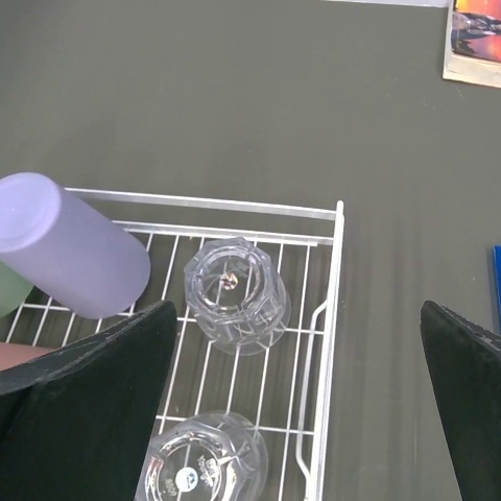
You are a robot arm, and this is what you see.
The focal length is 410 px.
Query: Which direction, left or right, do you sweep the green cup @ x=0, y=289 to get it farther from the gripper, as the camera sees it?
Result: left
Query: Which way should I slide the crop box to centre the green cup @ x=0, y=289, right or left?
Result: left
